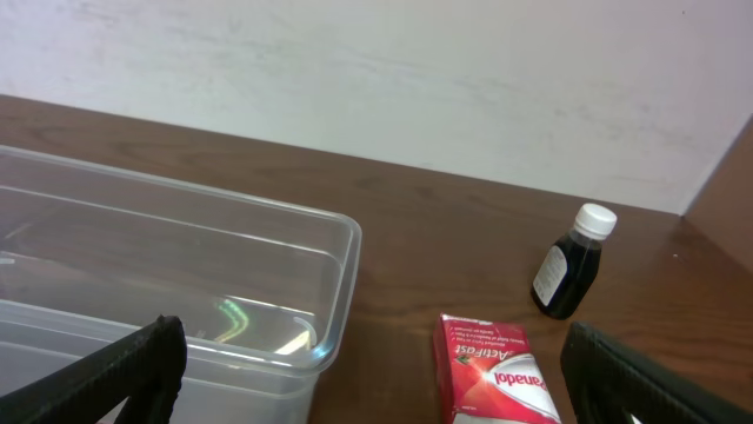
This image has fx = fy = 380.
Do the jaws appear to the right of the white cap @ x=597, y=218? Nope
For moving the white cap @ x=597, y=218 to the red ActiFast box @ x=492, y=388, state the direction in the image: up or down. Down
is the red ActiFast box @ x=492, y=388 on the right of the claw? Yep
Would going 0.05 m forward take the gripper's fingertips beyond the red ActiFast box @ x=492, y=388? Nope
